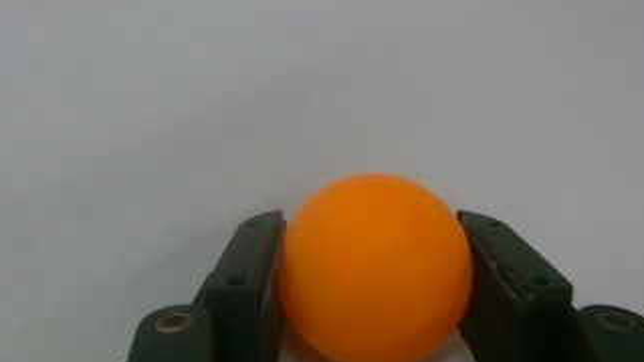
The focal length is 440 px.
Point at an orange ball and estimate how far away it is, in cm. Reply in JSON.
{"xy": [376, 265], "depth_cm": 6.7}
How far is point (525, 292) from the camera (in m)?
0.065
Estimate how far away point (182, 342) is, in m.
0.061
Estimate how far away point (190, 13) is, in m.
0.155
